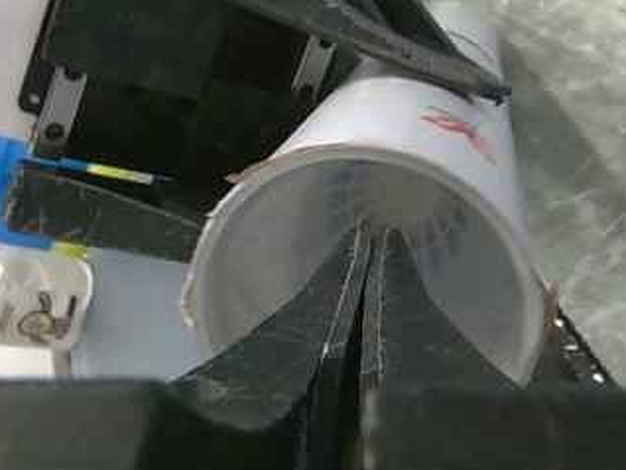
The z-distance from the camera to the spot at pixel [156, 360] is 80.7cm.
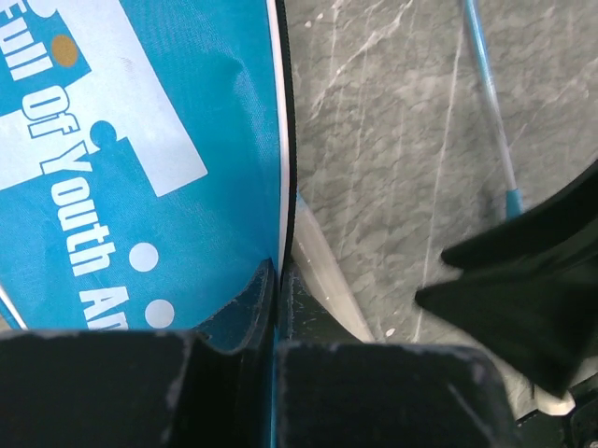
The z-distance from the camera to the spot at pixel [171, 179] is 15.7cm.
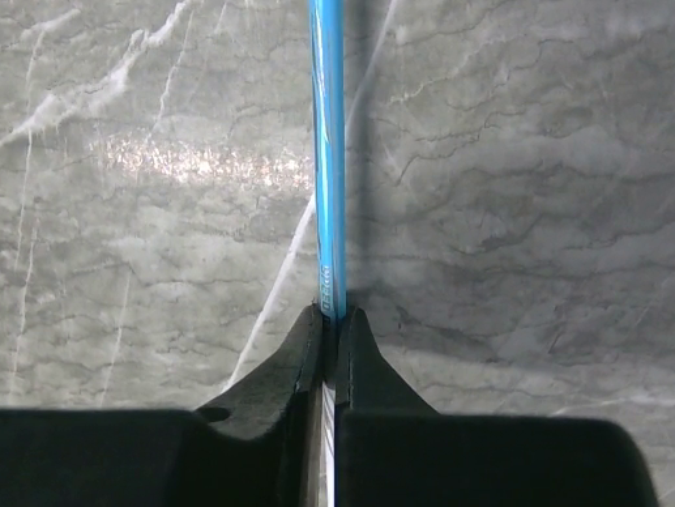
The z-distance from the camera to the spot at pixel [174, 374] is 17.7cm.
